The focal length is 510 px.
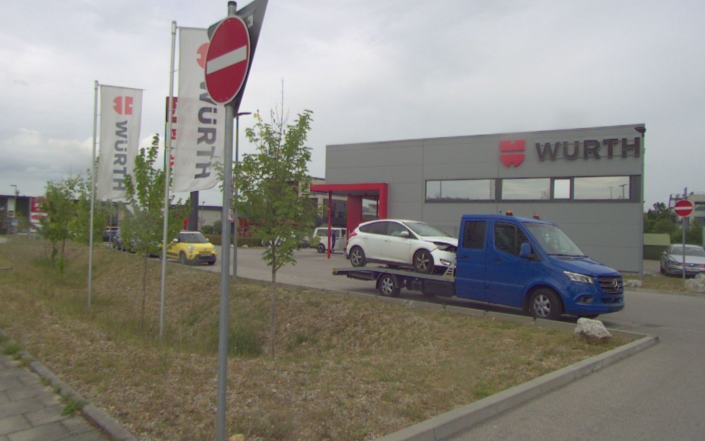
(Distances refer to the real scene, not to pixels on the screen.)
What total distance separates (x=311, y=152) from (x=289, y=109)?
3.26ft

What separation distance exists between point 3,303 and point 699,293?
59.9 feet

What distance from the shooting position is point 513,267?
1155 centimetres

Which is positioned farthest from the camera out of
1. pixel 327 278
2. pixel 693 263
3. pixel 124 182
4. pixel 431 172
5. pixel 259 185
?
pixel 431 172

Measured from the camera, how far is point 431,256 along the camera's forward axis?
13.5 meters

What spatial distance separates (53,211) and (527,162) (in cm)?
2880

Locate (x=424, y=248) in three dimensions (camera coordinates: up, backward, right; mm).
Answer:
(-706, -13617, 1883)

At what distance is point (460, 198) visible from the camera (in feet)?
90.8

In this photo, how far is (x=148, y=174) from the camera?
49.4 ft

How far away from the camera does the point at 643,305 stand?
45.3 ft

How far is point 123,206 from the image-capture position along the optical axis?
15.0 metres

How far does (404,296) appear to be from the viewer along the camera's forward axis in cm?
1451

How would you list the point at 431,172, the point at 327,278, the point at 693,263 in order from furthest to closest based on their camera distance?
the point at 431,172
the point at 693,263
the point at 327,278

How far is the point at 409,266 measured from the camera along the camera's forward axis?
600 inches

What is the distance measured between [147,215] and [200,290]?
3.77 m

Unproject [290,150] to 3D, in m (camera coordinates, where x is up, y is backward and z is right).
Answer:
(1.32, -9.83, -1.22)

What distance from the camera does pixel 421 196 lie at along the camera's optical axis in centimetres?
2848

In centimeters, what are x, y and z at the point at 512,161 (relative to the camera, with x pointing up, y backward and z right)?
(287, -2633, 799)

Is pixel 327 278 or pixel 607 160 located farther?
pixel 607 160

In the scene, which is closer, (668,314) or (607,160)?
(668,314)

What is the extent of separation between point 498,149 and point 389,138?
236 inches

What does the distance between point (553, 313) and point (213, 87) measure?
9.15 m

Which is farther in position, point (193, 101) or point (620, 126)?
point (620, 126)
